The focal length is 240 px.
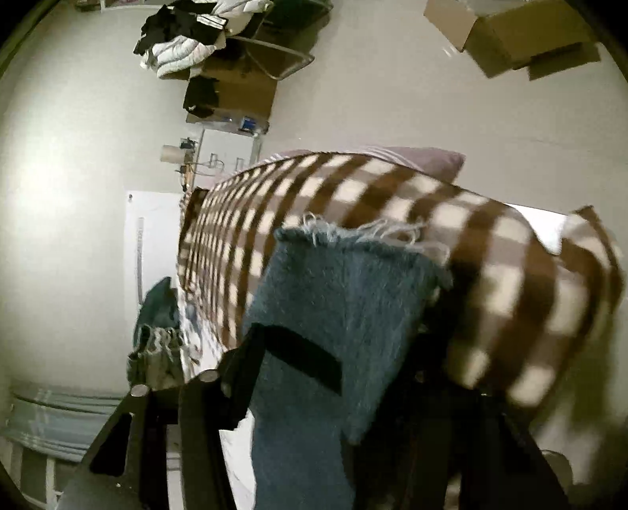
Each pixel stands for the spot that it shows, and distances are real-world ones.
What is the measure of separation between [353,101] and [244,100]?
0.972 meters

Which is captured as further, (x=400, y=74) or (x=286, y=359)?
(x=400, y=74)

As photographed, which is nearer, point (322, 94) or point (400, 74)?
point (400, 74)

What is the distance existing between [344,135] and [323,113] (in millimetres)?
209

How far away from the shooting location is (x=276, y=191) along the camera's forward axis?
22.2 centimetres

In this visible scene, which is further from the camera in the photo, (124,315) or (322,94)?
(124,315)

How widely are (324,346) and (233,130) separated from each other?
67.09 inches

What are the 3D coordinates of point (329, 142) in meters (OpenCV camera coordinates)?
(0.058, -0.423, 0.841)

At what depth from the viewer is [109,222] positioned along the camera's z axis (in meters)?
1.309

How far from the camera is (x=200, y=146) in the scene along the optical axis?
1.304 m

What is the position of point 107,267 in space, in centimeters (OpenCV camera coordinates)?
(-156.2, 6.7, 134.1)

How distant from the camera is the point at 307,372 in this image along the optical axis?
0.096m

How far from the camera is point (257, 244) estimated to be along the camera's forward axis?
221 millimetres

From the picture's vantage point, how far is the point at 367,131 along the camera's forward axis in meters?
0.674

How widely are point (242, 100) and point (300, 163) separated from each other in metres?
1.510

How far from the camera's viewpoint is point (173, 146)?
1438 mm

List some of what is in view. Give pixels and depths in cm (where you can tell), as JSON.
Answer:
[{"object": "mauve pillow", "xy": [433, 160]}, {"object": "brown-and-cream checked blanket", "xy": [433, 243]}, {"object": "white board", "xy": [153, 234], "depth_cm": 152.3}]

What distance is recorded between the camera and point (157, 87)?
127.2cm
